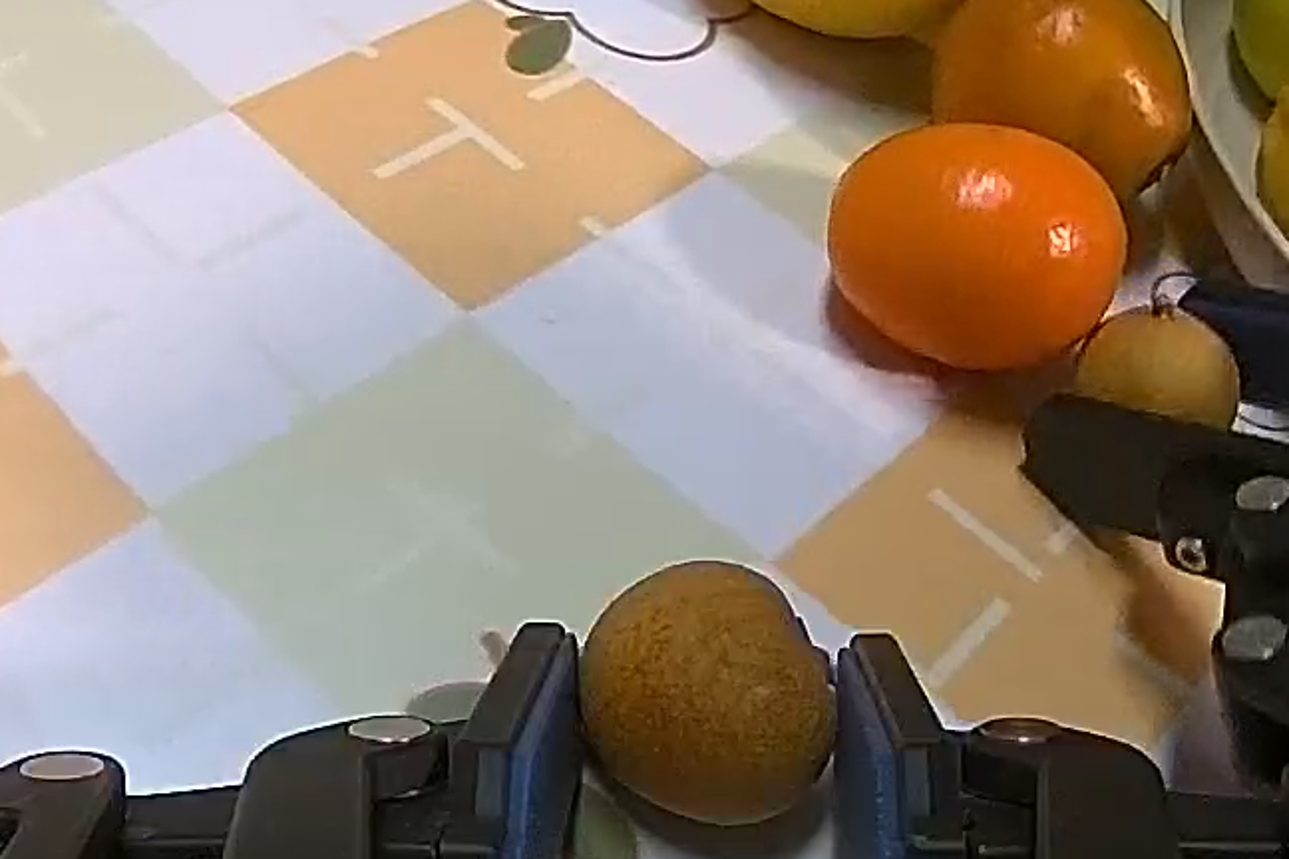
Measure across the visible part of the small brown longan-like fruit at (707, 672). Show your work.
Actual span ≈ 2.8 cm
Opposite edges: (707, 561), (707, 830)
Span in pixels = 830 − 561 = 269 px
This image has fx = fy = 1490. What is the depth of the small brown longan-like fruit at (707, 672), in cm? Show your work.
Distance from the camera = focal length × actual span ÷ span in pixels = 1490 × 2.8 ÷ 269 = 15.5 cm
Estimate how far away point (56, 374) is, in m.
0.18
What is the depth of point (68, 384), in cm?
18.2
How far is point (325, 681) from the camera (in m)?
0.17
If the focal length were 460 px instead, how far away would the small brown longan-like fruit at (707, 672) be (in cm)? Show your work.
Distance from the camera = focal length × actual span ÷ span in pixels = 460 × 2.8 ÷ 269 = 4.8 cm
